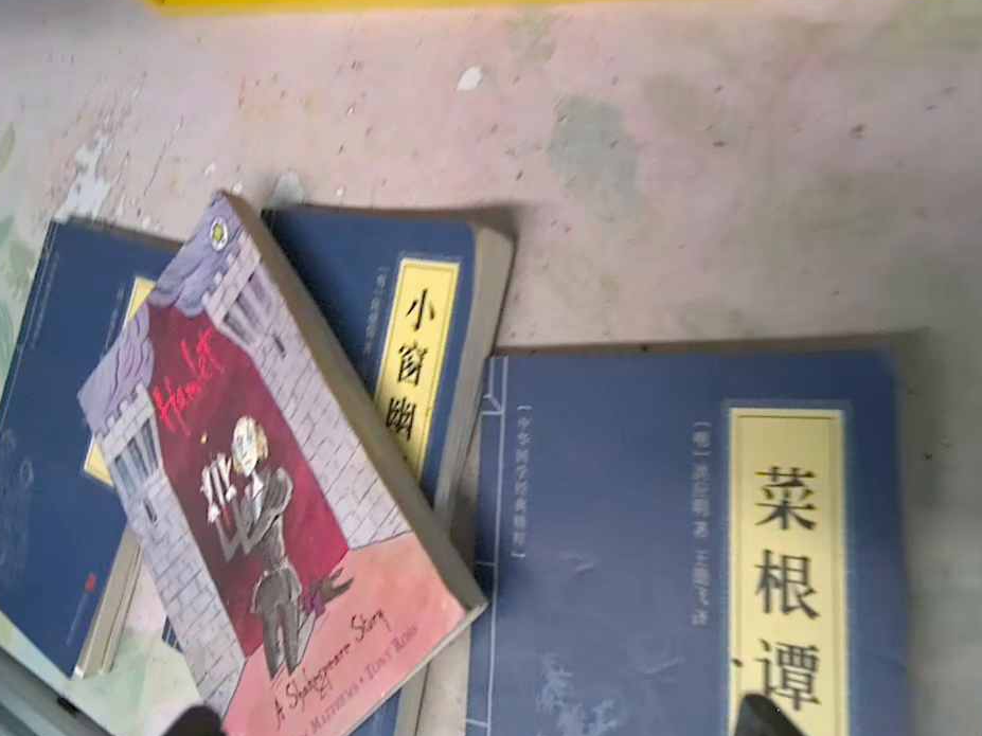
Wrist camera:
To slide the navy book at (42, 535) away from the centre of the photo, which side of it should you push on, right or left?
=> Right.
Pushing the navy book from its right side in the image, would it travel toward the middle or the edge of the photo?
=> The edge.
